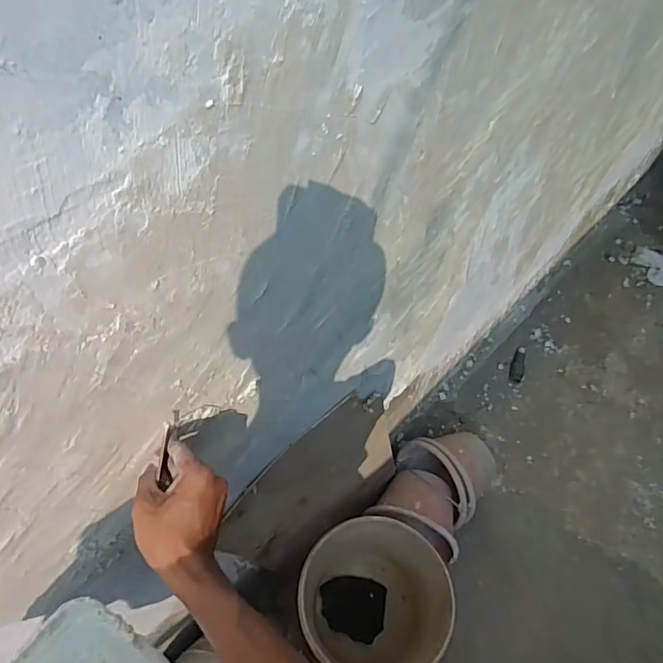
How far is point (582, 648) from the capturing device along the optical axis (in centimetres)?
136.3

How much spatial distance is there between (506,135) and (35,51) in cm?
63.9

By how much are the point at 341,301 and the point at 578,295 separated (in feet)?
5.452

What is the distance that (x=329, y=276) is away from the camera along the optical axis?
57.8 centimetres

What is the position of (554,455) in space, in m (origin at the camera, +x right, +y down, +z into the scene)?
(0.710, 0.393, 1.640)

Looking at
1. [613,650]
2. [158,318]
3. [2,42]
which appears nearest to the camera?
[2,42]

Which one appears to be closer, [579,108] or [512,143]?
[512,143]

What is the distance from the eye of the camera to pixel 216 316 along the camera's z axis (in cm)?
46.6

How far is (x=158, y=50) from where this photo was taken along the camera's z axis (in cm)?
27.3

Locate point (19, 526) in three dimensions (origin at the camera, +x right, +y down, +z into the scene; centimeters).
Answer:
(-26.7, 16.7, 44.3)

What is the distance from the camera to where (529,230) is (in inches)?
46.99

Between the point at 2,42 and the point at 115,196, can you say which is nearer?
the point at 2,42

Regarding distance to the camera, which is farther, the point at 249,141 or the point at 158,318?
the point at 158,318

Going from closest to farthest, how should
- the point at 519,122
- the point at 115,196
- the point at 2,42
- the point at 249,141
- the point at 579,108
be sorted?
the point at 2,42
the point at 115,196
the point at 249,141
the point at 519,122
the point at 579,108

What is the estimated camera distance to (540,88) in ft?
2.336

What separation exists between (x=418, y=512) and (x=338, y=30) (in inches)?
45.64

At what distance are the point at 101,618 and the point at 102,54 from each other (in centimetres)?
43.2

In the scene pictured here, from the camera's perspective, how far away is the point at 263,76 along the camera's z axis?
336 mm

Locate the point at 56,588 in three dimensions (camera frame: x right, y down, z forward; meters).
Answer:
(-0.298, 0.279, 0.561)

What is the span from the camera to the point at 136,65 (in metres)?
0.270

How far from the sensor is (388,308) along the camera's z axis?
795 millimetres

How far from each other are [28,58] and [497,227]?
34.62 inches

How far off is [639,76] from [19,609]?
4.645 ft
